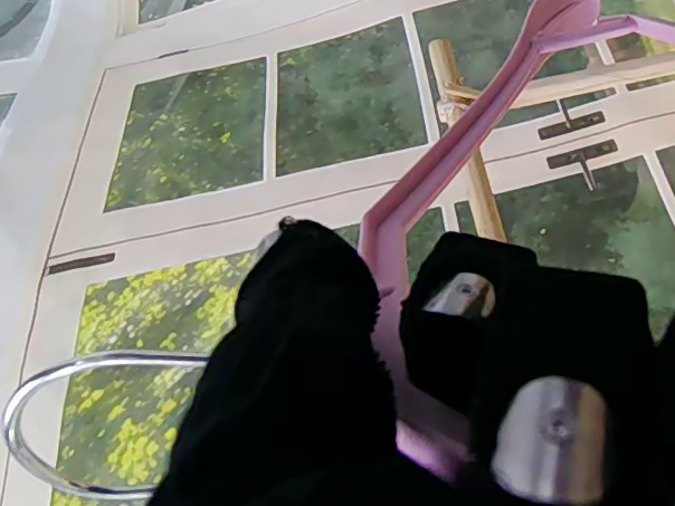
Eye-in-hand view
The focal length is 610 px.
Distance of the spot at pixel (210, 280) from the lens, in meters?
0.639 meters.
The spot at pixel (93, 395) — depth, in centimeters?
60.2 centimeters.
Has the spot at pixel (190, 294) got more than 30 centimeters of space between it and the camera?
Yes.
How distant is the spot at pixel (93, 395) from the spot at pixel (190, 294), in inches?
4.5 inches.
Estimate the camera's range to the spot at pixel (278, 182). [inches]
26.9 inches.
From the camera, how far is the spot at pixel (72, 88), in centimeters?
82.3 centimeters.
